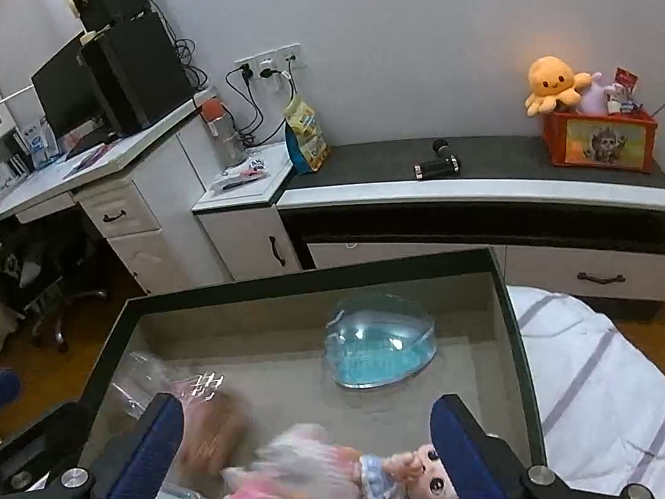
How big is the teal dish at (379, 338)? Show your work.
Actual span ≈ 7.1 cm
Edges: (324, 344), (434, 337)
Span in the image = √((434 - 324)² + (344 - 337)²) = 110 px
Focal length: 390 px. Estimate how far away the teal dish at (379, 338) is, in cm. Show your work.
Depth = focal length × actual span / span in the image = 390 × 7.1 / 110 = 25.2 cm
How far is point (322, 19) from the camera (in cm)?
94.9
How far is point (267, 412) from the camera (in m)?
0.248
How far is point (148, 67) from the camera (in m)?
1.006
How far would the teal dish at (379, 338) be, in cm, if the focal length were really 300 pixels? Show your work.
Depth = focal length × actual span / span in the image = 300 × 7.1 / 110 = 19.4 cm
